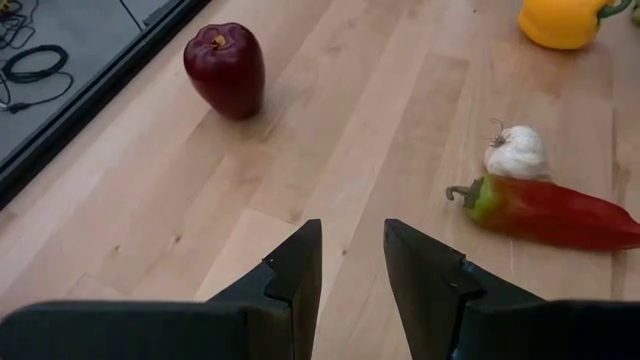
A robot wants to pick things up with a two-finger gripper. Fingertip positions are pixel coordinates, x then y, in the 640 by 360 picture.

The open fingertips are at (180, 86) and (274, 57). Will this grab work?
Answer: Yes

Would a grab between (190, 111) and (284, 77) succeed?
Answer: No

